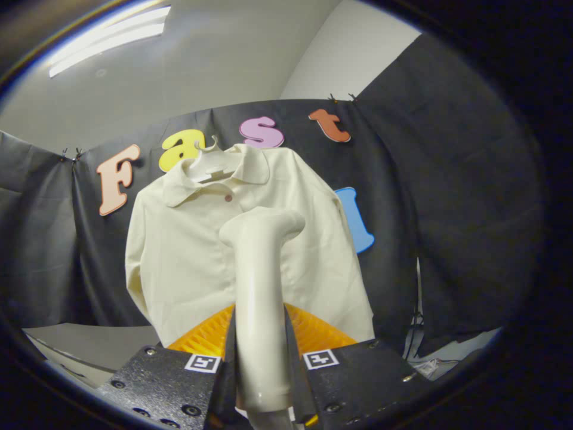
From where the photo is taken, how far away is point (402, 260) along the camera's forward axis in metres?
0.746

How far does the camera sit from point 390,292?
69.8 centimetres

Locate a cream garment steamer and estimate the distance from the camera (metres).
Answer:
(260, 280), 0.122 metres

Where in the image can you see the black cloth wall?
(448, 209)

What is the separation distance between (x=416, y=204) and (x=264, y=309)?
0.987m

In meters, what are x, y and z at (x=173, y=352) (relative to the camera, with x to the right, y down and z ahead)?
(-0.046, 0.068, 0.053)

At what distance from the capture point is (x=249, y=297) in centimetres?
11.3

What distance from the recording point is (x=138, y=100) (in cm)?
130.5

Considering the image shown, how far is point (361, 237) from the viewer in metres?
0.723

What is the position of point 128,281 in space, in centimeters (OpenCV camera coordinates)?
(-28.5, 13.9, 25.1)

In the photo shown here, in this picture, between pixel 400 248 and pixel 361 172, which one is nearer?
pixel 400 248

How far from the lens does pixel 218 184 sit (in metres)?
0.353

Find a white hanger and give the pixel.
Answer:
(207, 160)

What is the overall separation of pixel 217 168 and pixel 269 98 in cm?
257.2

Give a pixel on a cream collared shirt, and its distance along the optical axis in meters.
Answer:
(185, 251), 0.303 meters

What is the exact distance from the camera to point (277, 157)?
0.441m

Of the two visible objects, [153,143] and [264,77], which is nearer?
[153,143]

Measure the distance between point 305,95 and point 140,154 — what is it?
72.34 inches

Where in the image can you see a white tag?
(428, 367)

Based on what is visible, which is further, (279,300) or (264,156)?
(264,156)

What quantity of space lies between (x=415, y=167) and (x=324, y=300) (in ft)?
2.941

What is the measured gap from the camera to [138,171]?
0.643 m
